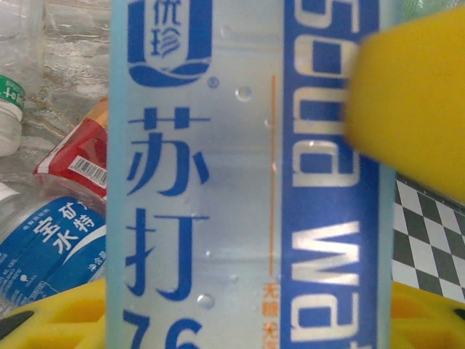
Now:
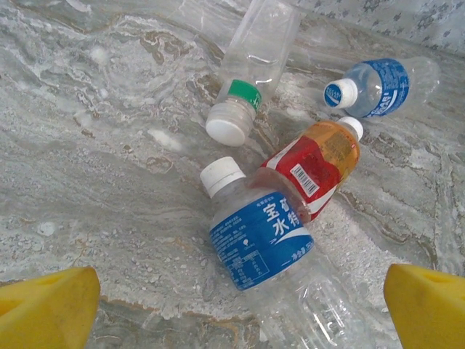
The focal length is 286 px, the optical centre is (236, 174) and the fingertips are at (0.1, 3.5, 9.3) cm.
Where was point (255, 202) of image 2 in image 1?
[20, 226]
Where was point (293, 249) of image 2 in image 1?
[89, 259]
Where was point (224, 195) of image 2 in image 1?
out of view
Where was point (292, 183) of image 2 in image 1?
[75, 181]
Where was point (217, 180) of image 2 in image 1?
out of view
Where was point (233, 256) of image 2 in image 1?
[18, 299]
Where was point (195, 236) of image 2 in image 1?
out of view
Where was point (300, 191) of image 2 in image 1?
[89, 186]
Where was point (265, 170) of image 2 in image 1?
[39, 177]
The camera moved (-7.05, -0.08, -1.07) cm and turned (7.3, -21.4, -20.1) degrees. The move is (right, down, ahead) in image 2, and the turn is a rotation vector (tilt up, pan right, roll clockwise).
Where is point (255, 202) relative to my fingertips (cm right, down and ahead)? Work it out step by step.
Same point in image 1: (20, 226)
Lens distortion: small
Without the rotation = (20, 226) rotated by (-7.3, 21.4, 20.1) degrees = (143, 203)
Parallax in x = 143 - 255 = -112 px
Pixels from centre = 143 - 236 = -93 px
Depth = (focal length * move right - pixels from centre * move ahead) / parallax = (286 * (-7.05) - (-93) * (-1.07)) / (-112) = (-2016.3 - 99.51) / (-112) = -2115.81 / (-112) = 18.9 cm
Right of the camera = (x - centre x) * depth / focal length = (255 - 236) * 18.9 / 286 = 1.3 cm
Down from the camera = (y - centre y) * depth / focal length = (202 - 174) * 18.9 / 286 = 1.9 cm
From the fingertips = (right, down, depth) - fingertips = (1.3, 1.9, 18.9) - (0.1, 3.5, 9.3) = (1.2, -1.6, 9.6) cm
If I closed now, would that point be between the fingertips? no
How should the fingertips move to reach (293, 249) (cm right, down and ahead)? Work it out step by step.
Same point in image 1: (89, 259)
Lens distortion: small
Without the rotation = (89, 259) rotated by (-7.3, 21.4, 20.1) degrees = (179, 253)
Parallax in x = 179 - 293 = -114 px
Pixels from centre = 179 - 236 = -57 px
Depth = (focal length * move right - pixels from centre * move ahead) / parallax = (286 * (-7.05) - (-57) * (-1.07)) / (-114) = (-2016.3 - 60.99) / (-114) = -2077.29 / (-114) = 18.2 cm
Right of the camera = (x - centre x) * depth / focal length = (293 - 236) * 18.2 / 286 = 3.6 cm
Down from the camera = (y - centre y) * depth / focal length = (249 - 174) * 18.2 / 286 = 4.8 cm
From the fingertips = (right, down, depth) - fingertips = (3.6, 4.8, 18.2) - (0.1, 3.5, 9.3) = (3.5, 1.3, 8.9) cm
If I closed now, would that point be between the fingertips? no
